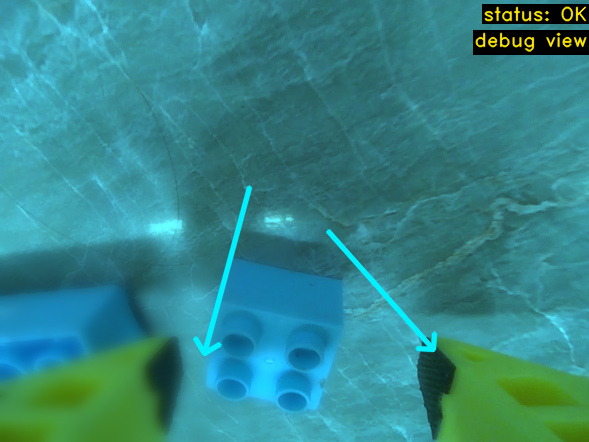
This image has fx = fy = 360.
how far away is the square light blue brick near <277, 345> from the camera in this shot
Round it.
Approximately 9 cm.

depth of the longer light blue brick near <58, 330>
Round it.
9 cm, roughly.

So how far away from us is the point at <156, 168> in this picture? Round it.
Depth: 9 cm.

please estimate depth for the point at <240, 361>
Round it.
9 cm or so.

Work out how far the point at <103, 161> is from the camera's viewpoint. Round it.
The depth is 9 cm.

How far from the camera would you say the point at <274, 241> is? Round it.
I'd say 10 cm.

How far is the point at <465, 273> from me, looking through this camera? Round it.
Maybe 10 cm.

